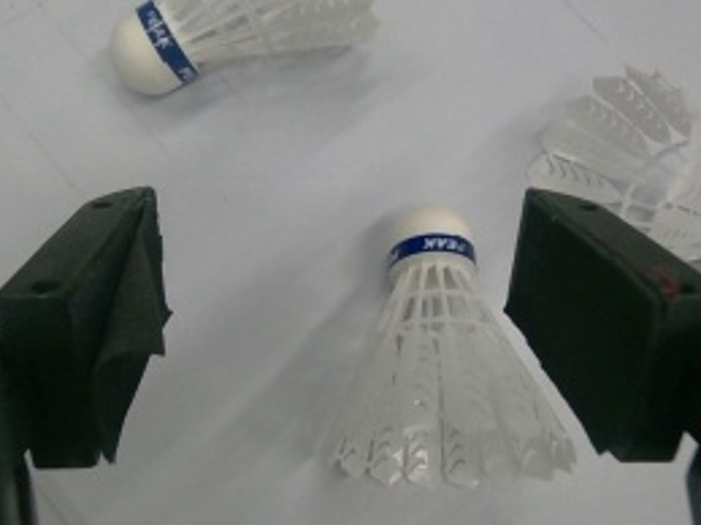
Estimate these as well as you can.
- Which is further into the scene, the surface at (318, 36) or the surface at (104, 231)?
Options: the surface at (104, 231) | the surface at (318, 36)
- the surface at (318, 36)
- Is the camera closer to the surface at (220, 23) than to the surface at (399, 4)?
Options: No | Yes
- Yes
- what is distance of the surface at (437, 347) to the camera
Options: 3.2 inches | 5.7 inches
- 5.7 inches
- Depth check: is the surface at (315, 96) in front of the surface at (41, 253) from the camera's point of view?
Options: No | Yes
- No
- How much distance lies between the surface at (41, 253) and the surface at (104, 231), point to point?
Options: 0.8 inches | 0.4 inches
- 0.4 inches
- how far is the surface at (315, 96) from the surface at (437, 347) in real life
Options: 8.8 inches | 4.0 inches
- 4.0 inches
